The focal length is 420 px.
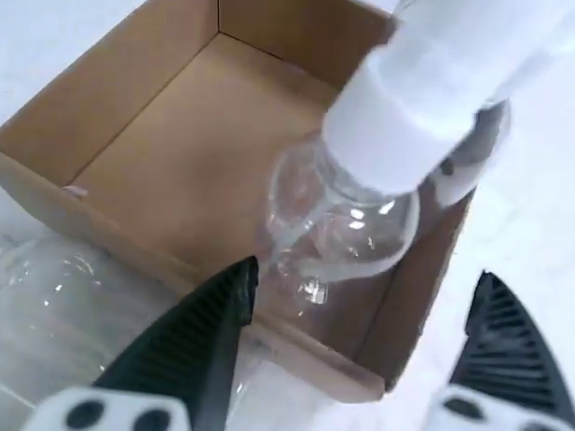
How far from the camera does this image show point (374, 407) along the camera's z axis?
177mm

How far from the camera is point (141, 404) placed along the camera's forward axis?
0.077 metres

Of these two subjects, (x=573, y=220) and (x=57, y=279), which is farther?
(x=573, y=220)

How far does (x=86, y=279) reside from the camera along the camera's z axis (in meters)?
0.175

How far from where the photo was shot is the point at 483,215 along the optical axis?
22.9 centimetres

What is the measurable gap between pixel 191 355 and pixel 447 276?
0.501 feet

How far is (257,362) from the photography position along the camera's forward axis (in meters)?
0.178

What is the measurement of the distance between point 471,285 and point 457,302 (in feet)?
0.041

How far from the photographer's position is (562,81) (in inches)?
11.38

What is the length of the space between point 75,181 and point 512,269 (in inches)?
8.58

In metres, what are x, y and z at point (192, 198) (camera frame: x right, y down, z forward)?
(-0.047, -0.008, 0.206)

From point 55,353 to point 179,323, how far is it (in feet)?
0.325

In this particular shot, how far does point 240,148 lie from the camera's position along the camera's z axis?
223mm

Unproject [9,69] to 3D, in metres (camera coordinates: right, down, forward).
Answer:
(-0.153, -0.081, 0.230)

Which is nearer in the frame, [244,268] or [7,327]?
[244,268]

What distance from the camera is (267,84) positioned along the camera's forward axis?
243mm

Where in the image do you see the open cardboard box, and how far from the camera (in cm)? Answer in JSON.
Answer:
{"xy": [163, 132], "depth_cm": 22.0}
